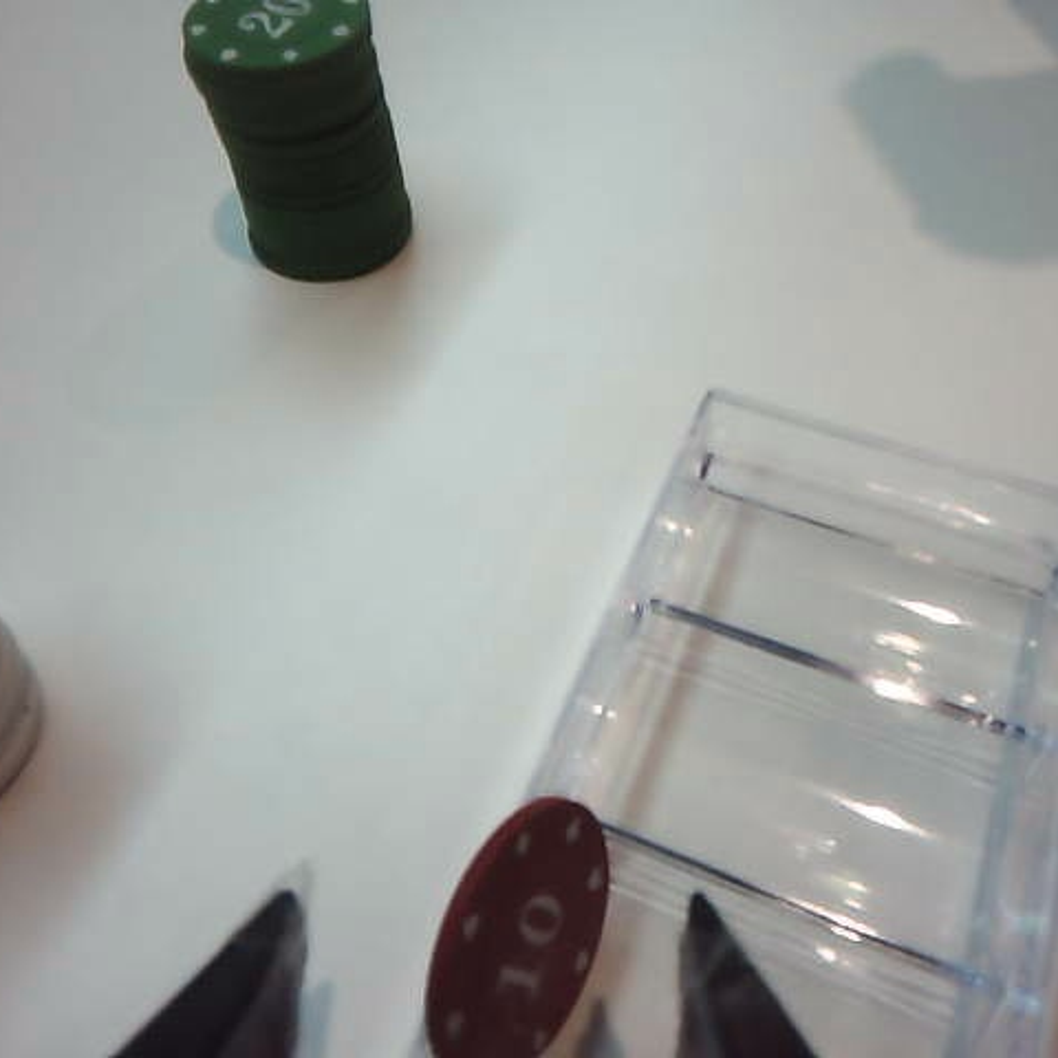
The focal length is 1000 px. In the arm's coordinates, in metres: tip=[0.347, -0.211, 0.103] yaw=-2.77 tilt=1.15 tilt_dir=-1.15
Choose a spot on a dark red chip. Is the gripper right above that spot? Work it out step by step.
Dark red chip: pixel (519, 935)
Going straight down, the gripper lands at: (553, 1043)
Offset right in the picture ≈ -0.005 m
Offset up in the picture ≈ 0.010 m
Picture right, in the arm's axes = (cos(yaw), sin(yaw)) = (cos(-2.77), sin(-2.77)) = (-0.932, -0.363)
Picture up, in the arm's axes = (-sin(yaw), cos(yaw)) = (0.363, -0.932)
Move = offset right × picture right + offset up × picture up = -0.005 × (-0.932, -0.363) + 0.010 × (0.363, -0.932) = (0.008, -0.008) m
Goal = tip + move = (0.347, -0.211) + (0.008, -0.008) = (0.355, -0.219) m
Distance to move = √(0.008² + (-0.008)²) = 0.011 m
Lined up (within 0.02 m)? 0.011 < 0.02, so yes
